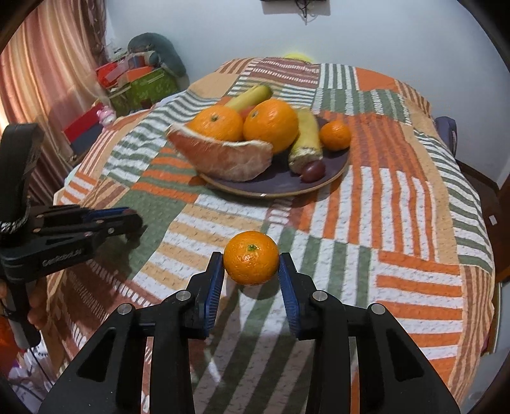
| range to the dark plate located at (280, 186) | 18.5 cm |
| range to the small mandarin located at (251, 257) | 10.4 cm |
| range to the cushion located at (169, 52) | 103.7 cm |
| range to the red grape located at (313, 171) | 17.9 cm |
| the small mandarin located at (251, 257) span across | 3.2 cm |
